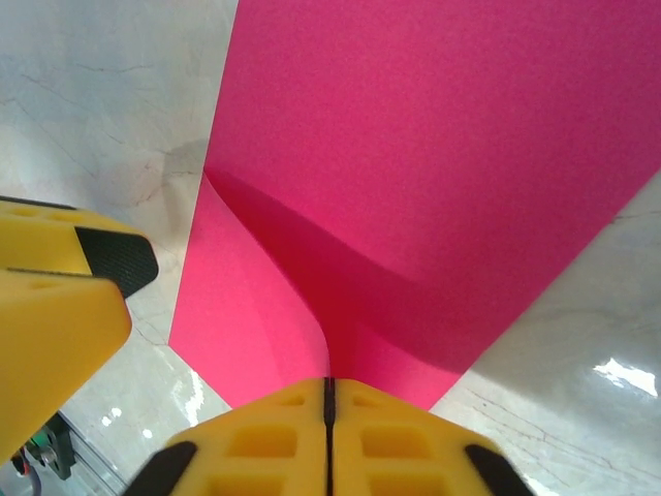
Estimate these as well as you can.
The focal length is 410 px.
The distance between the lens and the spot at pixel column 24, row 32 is 15.7 cm.
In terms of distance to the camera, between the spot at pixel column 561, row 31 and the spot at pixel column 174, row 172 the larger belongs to the spot at pixel column 174, row 172.
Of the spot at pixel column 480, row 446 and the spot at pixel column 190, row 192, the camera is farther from the spot at pixel column 190, row 192.
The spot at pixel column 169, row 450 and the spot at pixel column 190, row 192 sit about 9.0 cm from each other.
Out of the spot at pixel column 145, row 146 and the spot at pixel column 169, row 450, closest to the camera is the spot at pixel column 169, row 450.
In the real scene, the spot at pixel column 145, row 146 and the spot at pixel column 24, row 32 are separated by 7.6 cm, point to point.
